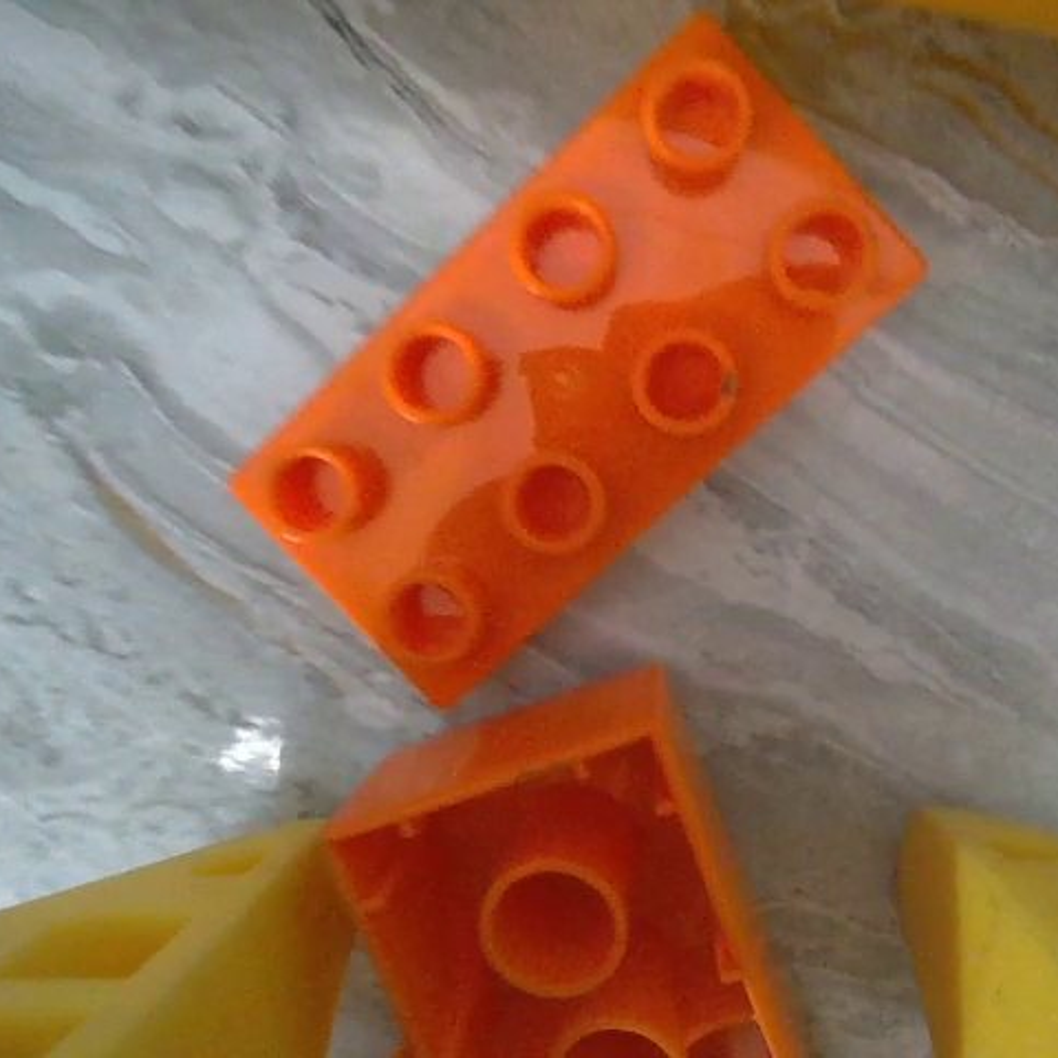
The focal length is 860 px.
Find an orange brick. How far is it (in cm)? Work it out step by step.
Position in the image: (695, 254)
Edges: (332, 594), (816, 140)
Size in pixels = sqrt((816 - 332)^2 + (594 - 140)^2) = 664 px
Real size ≈ 6.2 cm
Distance = focal length * real size / size in pixels = 860 * 6.2 / 664 = 8.0 cm
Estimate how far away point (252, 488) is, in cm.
8.4
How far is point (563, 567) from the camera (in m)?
0.083
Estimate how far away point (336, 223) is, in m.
0.090
